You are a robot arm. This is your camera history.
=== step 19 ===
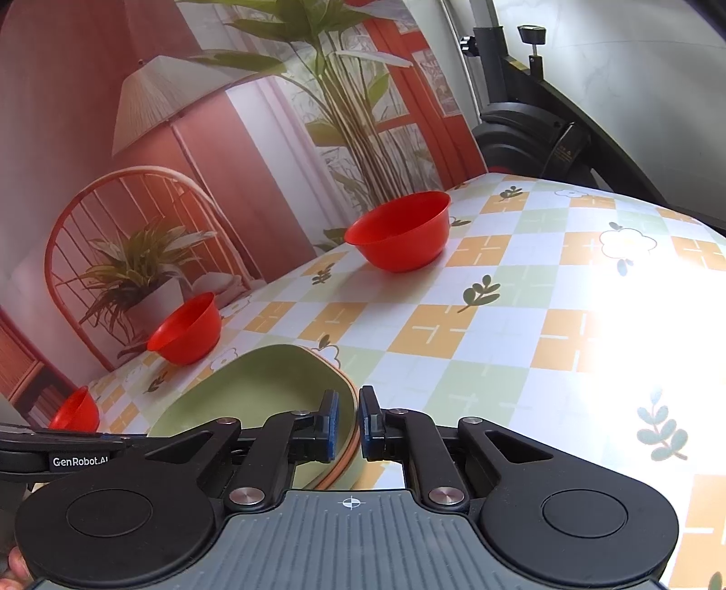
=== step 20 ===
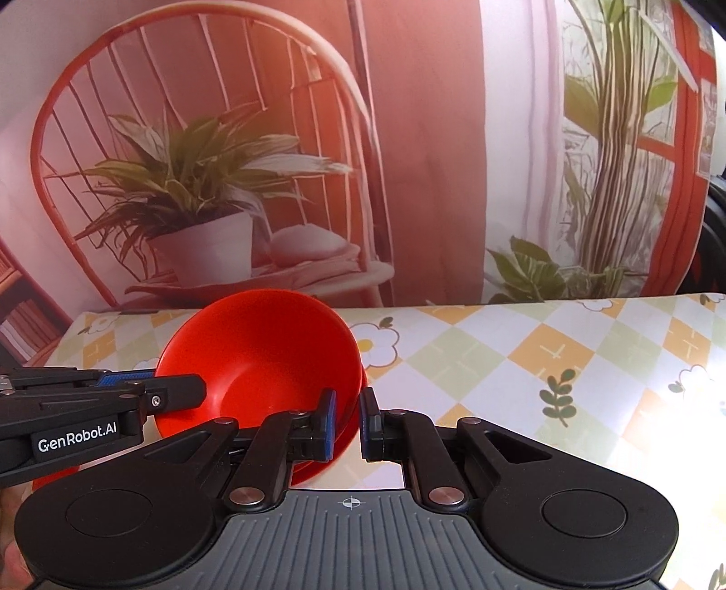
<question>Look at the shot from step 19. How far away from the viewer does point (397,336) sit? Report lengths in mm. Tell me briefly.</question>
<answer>Close to 273 mm.</answer>
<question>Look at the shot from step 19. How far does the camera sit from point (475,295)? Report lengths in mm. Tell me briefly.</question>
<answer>That's 267 mm.</answer>
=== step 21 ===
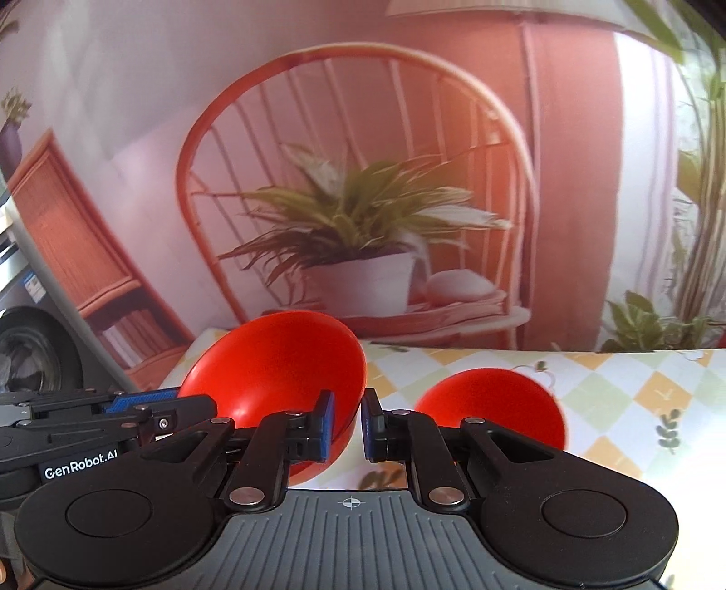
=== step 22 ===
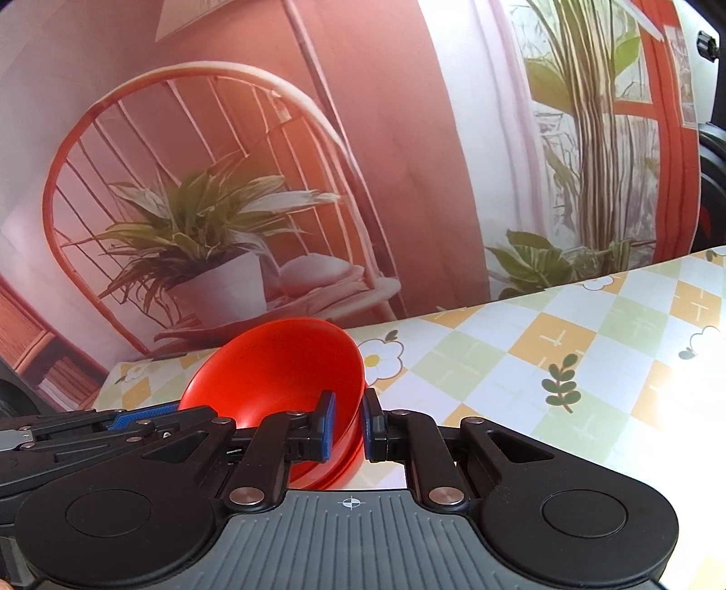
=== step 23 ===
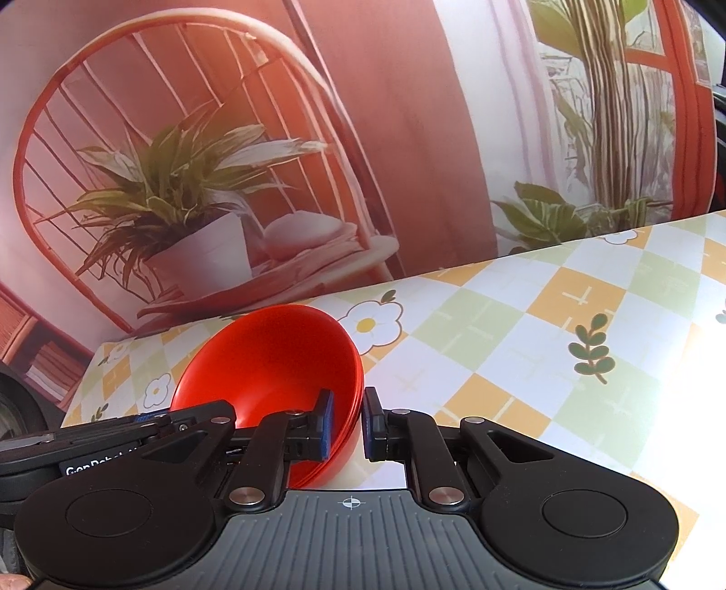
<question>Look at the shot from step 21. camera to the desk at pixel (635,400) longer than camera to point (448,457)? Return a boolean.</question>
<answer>True</answer>
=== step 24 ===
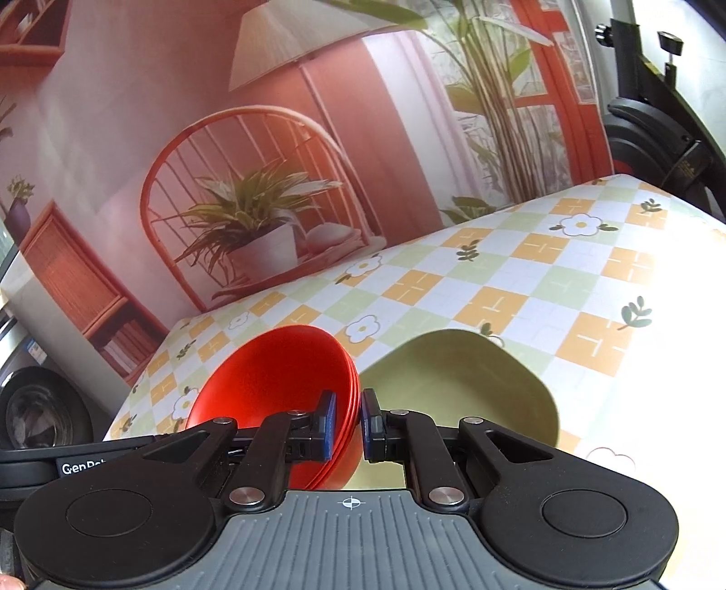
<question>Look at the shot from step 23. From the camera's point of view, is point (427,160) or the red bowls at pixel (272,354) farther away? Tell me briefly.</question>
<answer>My answer is point (427,160).</answer>
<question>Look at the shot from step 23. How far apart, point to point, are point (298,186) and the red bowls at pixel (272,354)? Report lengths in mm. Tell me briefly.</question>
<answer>Somewhere around 202 mm.</answer>
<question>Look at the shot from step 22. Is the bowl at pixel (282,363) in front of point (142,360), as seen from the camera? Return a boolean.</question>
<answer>True</answer>
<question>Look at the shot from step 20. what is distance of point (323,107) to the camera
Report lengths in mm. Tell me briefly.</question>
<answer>Close to 269 mm.</answer>
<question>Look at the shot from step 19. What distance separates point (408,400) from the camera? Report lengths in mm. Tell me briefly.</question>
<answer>I'd say 218 mm.</answer>
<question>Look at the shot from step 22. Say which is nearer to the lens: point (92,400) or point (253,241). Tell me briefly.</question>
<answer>Point (253,241) is nearer the lens.</answer>
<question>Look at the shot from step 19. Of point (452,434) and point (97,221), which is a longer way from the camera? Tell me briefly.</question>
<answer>The more distant is point (97,221).</answer>
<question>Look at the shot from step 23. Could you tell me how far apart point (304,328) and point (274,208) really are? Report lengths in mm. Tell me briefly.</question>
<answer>Around 210 mm, point to point.</answer>
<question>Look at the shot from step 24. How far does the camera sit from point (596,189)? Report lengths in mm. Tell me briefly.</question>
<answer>Somewhere near 378 mm.</answer>
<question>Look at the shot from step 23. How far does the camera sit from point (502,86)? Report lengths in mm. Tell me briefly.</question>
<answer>Somewhere near 243 mm.</answer>
